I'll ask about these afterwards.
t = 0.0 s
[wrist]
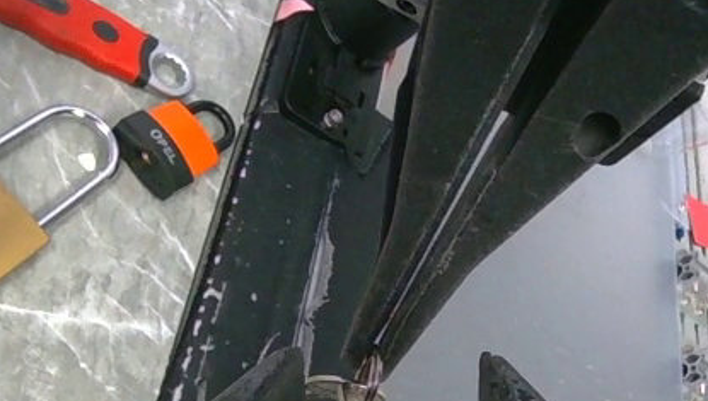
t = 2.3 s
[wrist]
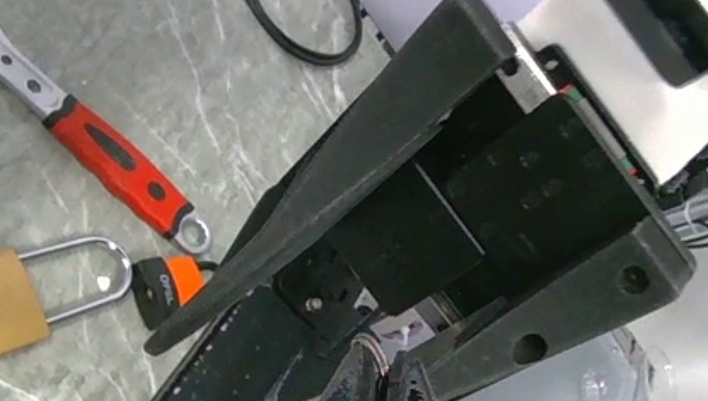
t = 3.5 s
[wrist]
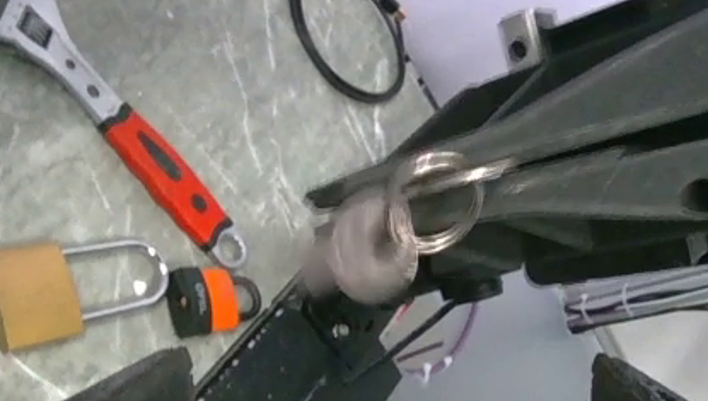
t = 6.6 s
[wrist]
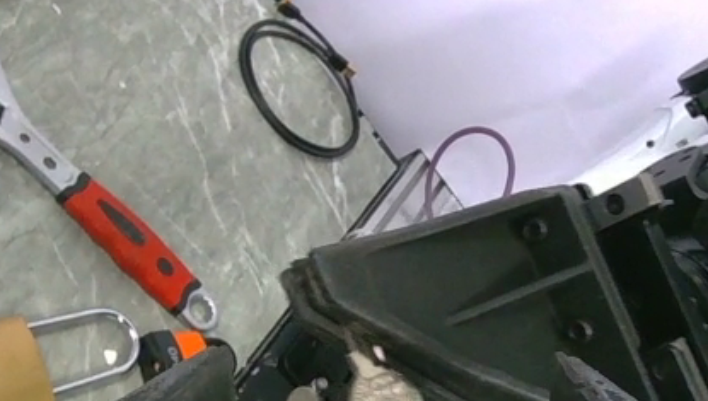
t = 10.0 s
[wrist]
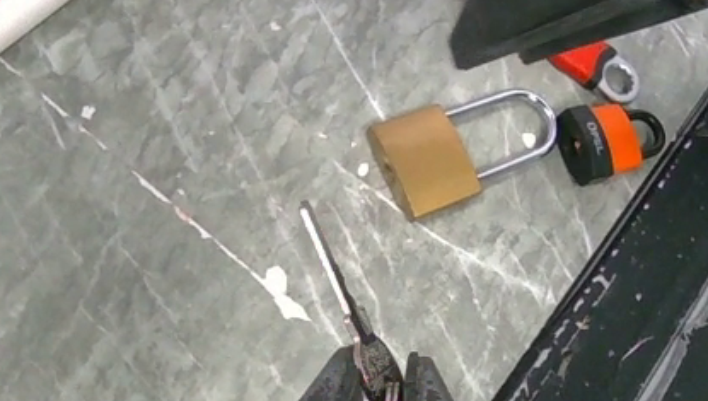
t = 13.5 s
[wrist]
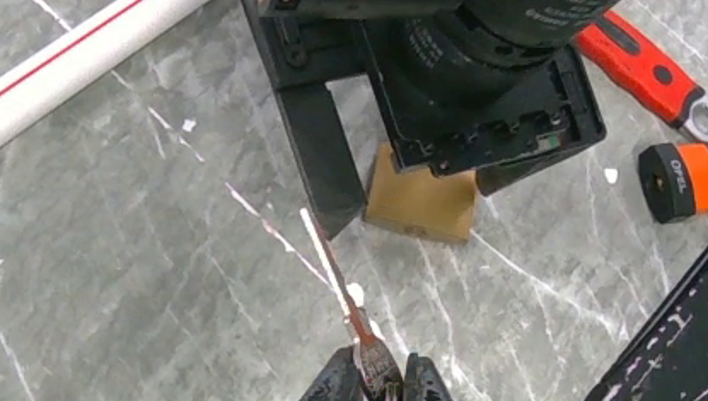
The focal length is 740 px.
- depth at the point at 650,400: 38.8 cm
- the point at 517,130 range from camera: 29.8 cm
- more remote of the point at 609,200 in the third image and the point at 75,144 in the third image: The point at 75,144 in the third image
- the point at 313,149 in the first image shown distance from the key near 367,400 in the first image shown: 34.5 cm
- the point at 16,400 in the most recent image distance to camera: 34.2 cm
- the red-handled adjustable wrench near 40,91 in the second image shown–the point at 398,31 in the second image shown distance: 44.3 cm
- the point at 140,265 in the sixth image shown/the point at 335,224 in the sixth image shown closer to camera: The point at 335,224 in the sixth image shown
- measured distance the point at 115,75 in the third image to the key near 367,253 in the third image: 42.4 cm
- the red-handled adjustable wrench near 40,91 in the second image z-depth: 49.0 cm
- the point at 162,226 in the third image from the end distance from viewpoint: 54.9 cm
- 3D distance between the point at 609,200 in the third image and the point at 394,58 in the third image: 65.6 cm
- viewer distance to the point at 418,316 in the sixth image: 38.6 cm
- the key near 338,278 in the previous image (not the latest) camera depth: 38.5 cm
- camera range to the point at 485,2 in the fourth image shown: 76.5 cm
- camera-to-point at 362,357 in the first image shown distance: 16.5 cm
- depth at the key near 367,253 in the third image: 15.1 cm
